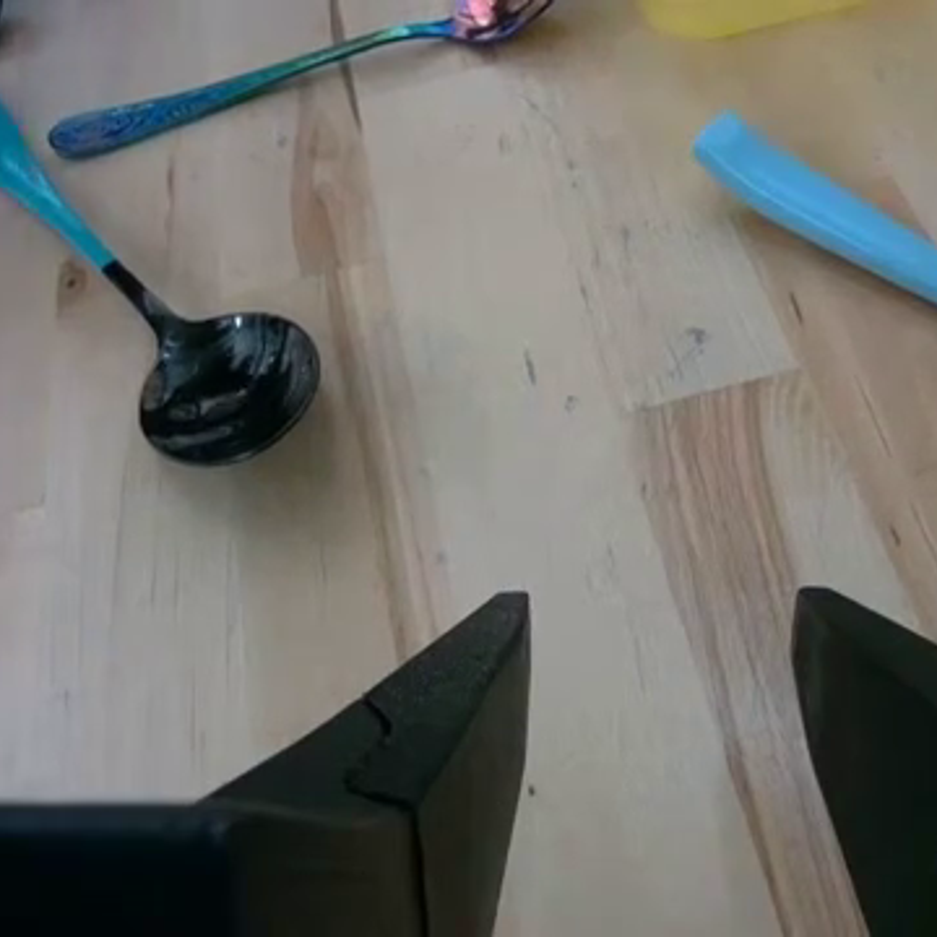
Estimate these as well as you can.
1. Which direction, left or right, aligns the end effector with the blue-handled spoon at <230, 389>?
Left.
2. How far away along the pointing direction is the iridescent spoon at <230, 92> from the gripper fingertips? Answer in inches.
Approximately 7.0 in.
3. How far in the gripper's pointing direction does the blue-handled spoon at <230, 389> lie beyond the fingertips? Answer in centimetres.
Approximately 8.1 cm.
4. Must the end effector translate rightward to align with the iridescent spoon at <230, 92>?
No.
